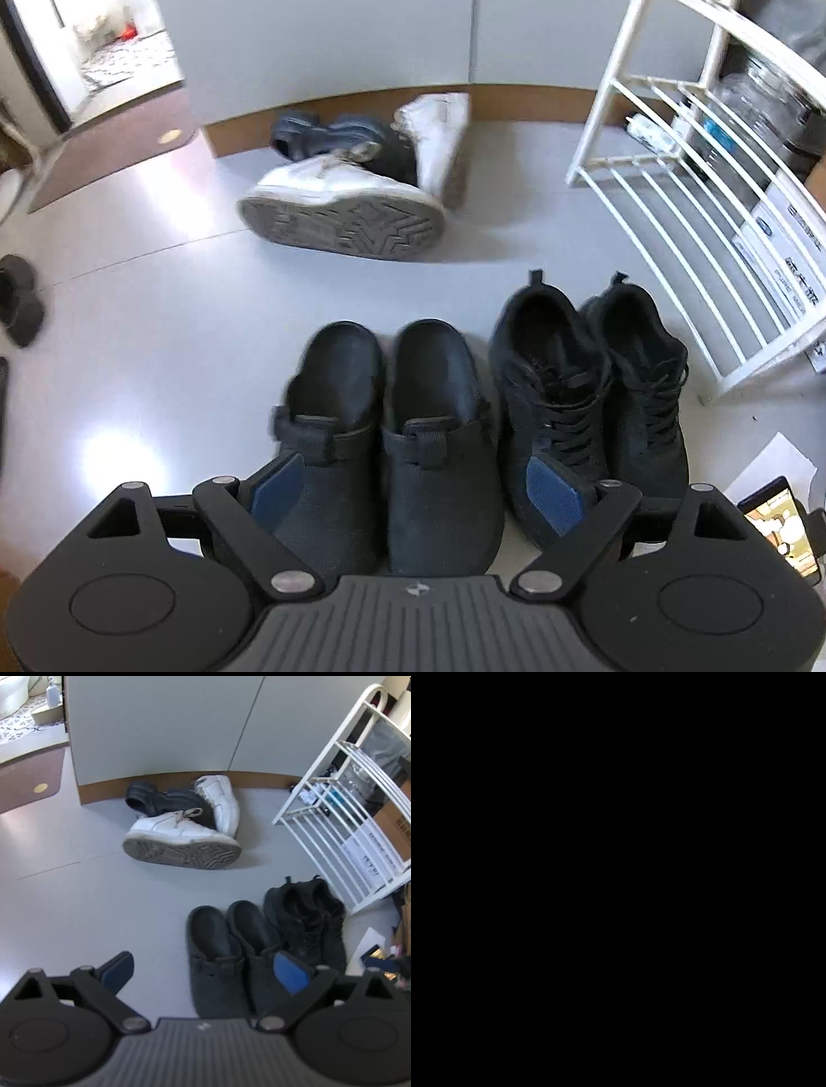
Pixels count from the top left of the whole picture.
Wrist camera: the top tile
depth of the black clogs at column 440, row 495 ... 350 mm
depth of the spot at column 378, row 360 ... 452 mm
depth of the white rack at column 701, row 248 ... 529 mm
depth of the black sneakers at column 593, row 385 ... 353 mm
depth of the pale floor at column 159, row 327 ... 533 mm
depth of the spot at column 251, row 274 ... 566 mm
